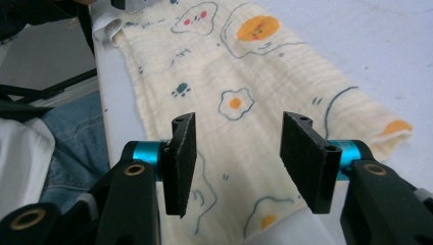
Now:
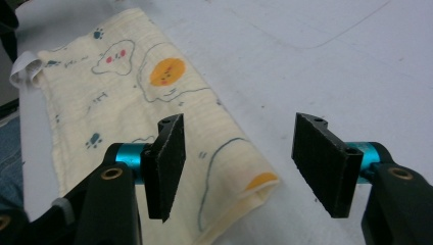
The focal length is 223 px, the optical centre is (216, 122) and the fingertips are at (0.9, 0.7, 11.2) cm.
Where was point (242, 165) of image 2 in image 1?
[369, 111]
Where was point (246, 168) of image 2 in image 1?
[375, 114]
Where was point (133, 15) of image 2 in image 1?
out of view
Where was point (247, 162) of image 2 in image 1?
[374, 109]
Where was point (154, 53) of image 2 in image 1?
[241, 12]
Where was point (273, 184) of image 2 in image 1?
[406, 134]
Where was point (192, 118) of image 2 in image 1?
[297, 68]
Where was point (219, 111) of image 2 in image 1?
[327, 63]
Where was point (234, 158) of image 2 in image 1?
[357, 104]
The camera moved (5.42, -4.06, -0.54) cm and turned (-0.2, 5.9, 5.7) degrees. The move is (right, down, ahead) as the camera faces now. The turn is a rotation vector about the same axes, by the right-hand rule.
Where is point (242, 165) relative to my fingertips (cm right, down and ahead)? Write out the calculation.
Match in image 1: (369, 111)
Lens distortion: small
Without the rotation = (369, 111) rotated by (0.2, -5.9, -5.7) degrees = (336, 98)
Disparity in x = 336 - 242 = 94 px
Pixels from centre = 336 - 216 = 120 px
Depth = (focal length * move right - pixels from centre * move ahead) / disparity = (223 * 5.42 - 120 * (-0.54)) / 94 = (1208.66 - (-64.8)) / 94 = 1273.46 / 94 = 13.5 cm
Right of the camera = (x - centre x) * depth / focal length = (242 - 216) * 13.5 / 223 = 1.6 cm
Down from the camera = (y - centre y) * depth / focal length = (165 - 122) * 13.5 / 223 = 2.6 cm
Offset = (right, down, depth) - fingertips = (1.6, 2.6, 13.5) - (0.9, 0.7, 11.2) = (0.7, 1.9, 2.3) cm
Between the fingers? no
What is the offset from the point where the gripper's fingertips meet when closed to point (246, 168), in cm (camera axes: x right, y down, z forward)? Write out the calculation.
Match in image 1: (375, 114)
Lens distortion: small
Without the rotation = (375, 114) rotated by (0.2, -5.9, -5.7) degrees = (341, 100)
Disparity in x = 341 - 246 = 95 px
Pixels from centre = 341 - 216 = 125 px
Depth = (focal length * move right - pixels from centre * move ahead) / disparity = (223 * 5.42 - 125 * (-0.54)) / 95 = (1208.66 - (-67.5)) / 95 = 1276.16 / 95 = 13.4 cm
Right of the camera = (x - centre x) * depth / focal length = (246 - 216) * 13.4 / 223 = 1.8 cm
Down from the camera = (y - centre y) * depth / focal length = (168 - 122) * 13.4 / 223 = 2.8 cm
Offset = (right, down, depth) - fingertips = (1.8, 2.8, 13.4) - (0.9, 0.7, 11.2) = (0.9, 2.1, 2.2) cm
Between the fingers? no
